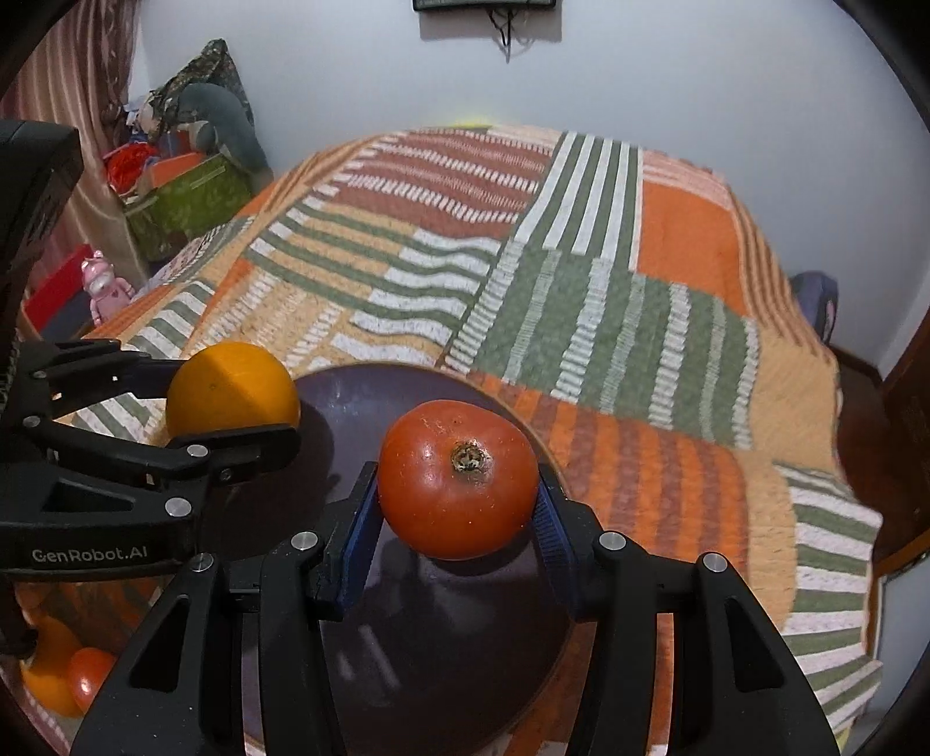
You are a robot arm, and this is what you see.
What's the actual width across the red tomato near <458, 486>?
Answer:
around 4.8 cm
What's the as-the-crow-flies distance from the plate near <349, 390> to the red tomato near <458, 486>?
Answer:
around 10.6 cm
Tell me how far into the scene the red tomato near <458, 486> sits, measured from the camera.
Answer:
around 9.1 cm
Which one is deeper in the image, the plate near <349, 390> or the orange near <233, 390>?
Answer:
the plate
